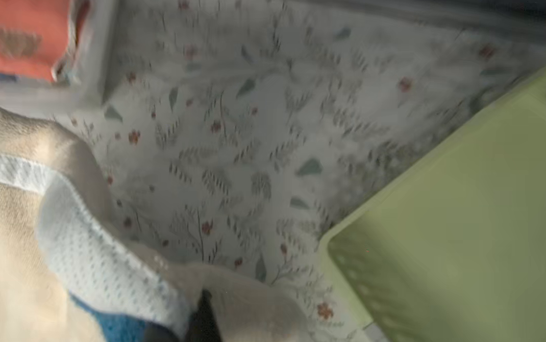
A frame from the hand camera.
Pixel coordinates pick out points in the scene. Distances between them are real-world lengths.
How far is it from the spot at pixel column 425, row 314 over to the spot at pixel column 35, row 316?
Taking depth into account, the spot at pixel column 425, row 314 and the spot at pixel column 35, row 316 are 33.8 centimeters apart.
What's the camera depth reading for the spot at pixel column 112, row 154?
The estimated depth of the spot at pixel column 112, row 154 from the camera is 41.2 centimeters.
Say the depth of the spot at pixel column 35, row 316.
Seen from the camera, the spot at pixel column 35, row 316 lies at a depth of 19.3 centimeters.
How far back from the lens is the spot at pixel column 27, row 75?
The distance between the lens and the spot at pixel column 27, row 75 is 37.2 centimeters.
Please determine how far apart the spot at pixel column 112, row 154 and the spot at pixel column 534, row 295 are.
Straight-line distance, the spot at pixel column 112, row 154 to the spot at pixel column 534, row 295: 44.2 centimeters.
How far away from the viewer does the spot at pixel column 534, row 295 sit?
In camera coordinates, the spot at pixel column 534, row 295 has a depth of 39.4 centimeters.
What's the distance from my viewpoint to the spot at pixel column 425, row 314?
The spot at pixel column 425, row 314 is at a depth of 38.8 centimeters.
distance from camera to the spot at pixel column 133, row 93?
The camera sees the spot at pixel column 133, row 93 at a depth of 42.7 centimeters.
